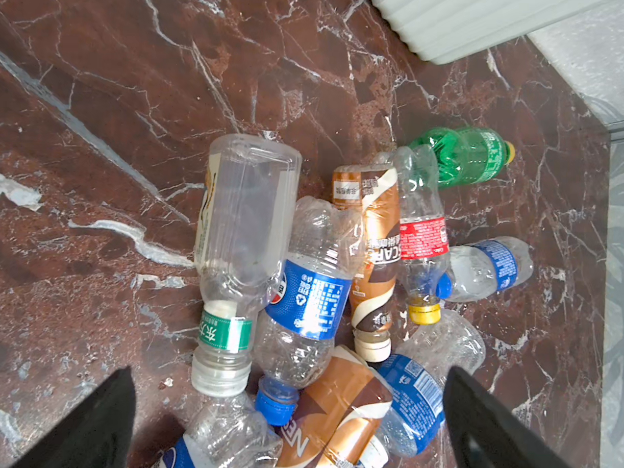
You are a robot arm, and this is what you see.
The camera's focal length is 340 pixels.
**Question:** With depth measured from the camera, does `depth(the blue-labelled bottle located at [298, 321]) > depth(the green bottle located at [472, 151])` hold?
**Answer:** No

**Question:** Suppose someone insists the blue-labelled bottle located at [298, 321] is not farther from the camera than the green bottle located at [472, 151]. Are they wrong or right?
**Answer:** Right

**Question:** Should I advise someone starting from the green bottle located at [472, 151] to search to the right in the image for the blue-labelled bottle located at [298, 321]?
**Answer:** No

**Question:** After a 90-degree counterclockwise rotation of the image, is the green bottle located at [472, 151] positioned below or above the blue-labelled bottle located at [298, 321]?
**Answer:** Above

